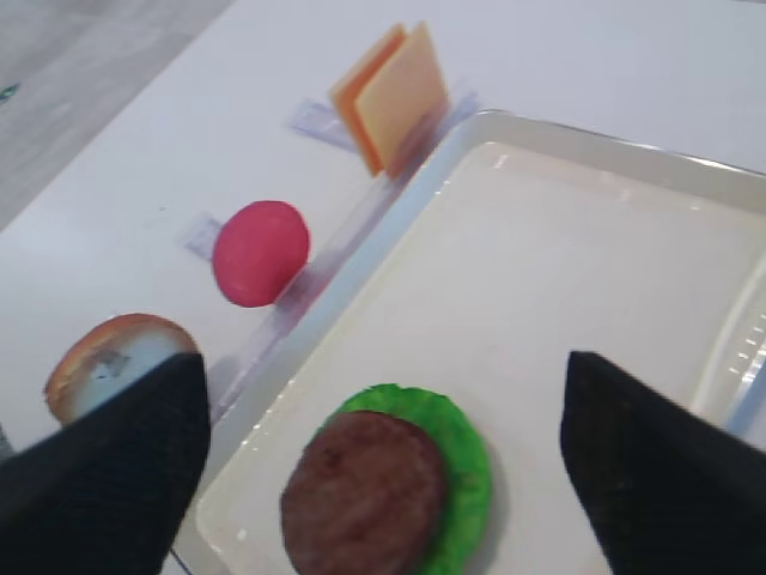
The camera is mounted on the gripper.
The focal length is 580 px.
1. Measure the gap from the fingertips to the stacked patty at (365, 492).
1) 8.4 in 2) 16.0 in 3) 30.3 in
1
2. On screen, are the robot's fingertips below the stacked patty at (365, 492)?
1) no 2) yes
1
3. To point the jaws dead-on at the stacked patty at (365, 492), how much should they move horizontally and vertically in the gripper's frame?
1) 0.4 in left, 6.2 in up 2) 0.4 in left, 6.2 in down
2
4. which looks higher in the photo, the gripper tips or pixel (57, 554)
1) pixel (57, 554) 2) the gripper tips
2
